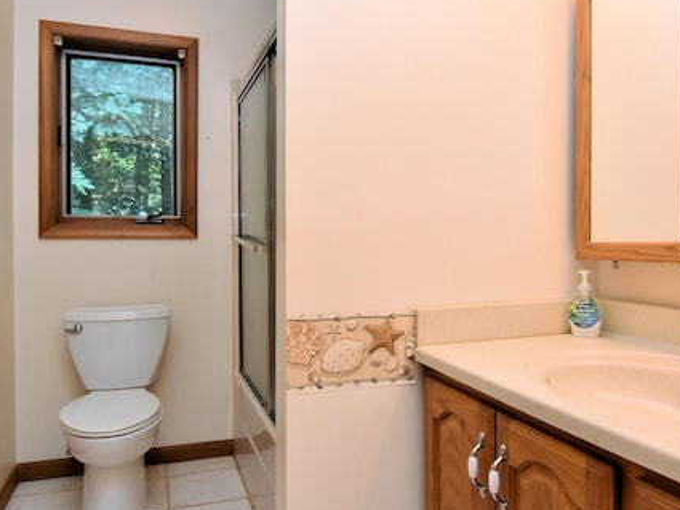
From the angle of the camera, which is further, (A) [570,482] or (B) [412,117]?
(B) [412,117]

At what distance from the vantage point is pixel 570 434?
852 mm

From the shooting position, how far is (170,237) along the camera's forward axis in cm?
240

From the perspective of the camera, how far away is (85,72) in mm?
2370

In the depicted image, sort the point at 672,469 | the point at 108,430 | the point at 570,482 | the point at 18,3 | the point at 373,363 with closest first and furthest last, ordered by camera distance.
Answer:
1. the point at 672,469
2. the point at 570,482
3. the point at 373,363
4. the point at 108,430
5. the point at 18,3

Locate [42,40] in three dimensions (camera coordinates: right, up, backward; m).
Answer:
(-1.35, 0.97, -2.21)

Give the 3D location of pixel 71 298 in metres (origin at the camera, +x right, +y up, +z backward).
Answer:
(-1.25, -0.20, -2.29)

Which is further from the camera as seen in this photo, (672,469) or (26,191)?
(26,191)

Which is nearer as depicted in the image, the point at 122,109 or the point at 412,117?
the point at 412,117

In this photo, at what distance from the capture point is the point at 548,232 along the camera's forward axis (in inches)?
57.9

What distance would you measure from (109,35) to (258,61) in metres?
0.94

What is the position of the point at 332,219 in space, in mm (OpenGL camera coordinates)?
(-21, 90, -1245)

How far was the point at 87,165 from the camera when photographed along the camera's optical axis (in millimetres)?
2372

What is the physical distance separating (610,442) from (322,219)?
0.76 metres

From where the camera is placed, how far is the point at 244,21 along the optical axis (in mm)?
2499

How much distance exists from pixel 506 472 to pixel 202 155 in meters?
2.00

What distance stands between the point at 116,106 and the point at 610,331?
2345 millimetres

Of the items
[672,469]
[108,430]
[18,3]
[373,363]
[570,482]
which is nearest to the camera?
[672,469]

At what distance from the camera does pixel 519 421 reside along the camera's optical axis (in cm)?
99

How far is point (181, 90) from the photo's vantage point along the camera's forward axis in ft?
8.01

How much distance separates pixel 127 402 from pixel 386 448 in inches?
48.0

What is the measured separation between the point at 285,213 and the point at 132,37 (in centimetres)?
168

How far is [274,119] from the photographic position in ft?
5.09
